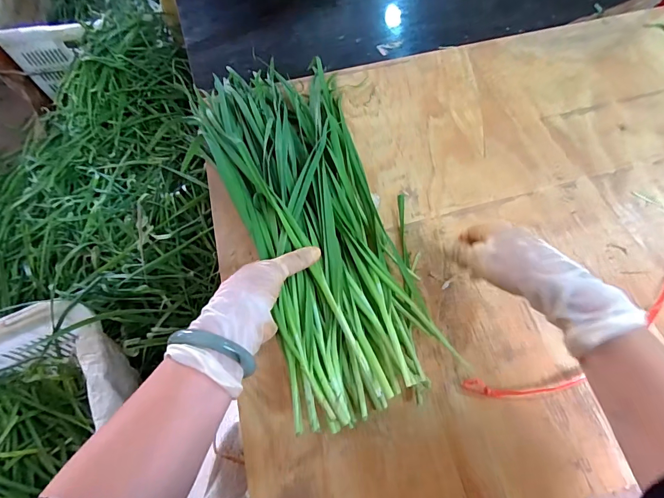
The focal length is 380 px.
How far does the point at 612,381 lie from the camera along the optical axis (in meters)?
0.244

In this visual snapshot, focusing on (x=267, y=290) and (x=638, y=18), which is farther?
(x=638, y=18)

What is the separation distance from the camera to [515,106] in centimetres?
54.5

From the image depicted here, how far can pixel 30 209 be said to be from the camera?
873mm

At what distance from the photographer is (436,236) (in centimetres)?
44.9

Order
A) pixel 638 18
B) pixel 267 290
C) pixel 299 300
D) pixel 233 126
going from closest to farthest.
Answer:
pixel 267 290 < pixel 299 300 < pixel 233 126 < pixel 638 18

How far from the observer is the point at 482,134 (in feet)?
1.718

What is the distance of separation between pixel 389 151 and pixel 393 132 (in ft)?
0.122

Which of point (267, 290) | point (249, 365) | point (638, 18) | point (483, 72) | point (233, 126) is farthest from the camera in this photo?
point (638, 18)

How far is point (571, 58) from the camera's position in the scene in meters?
0.590

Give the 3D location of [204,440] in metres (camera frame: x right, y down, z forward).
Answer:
(-0.089, 0.135, 0.270)

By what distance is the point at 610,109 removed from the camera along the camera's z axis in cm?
53.0

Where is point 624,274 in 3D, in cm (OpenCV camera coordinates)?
(33.4, 2.9, 41.6)

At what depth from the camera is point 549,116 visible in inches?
20.99

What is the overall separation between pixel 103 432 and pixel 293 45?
63.5cm

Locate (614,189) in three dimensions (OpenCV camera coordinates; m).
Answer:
(0.364, -0.077, 0.471)

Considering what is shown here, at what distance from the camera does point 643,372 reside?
0.234m

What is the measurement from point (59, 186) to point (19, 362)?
1.239 ft

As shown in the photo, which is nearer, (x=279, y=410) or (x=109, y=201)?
(x=279, y=410)

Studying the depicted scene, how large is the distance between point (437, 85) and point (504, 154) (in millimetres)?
158

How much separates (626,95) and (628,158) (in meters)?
0.127

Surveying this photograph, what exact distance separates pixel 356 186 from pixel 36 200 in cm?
78.5
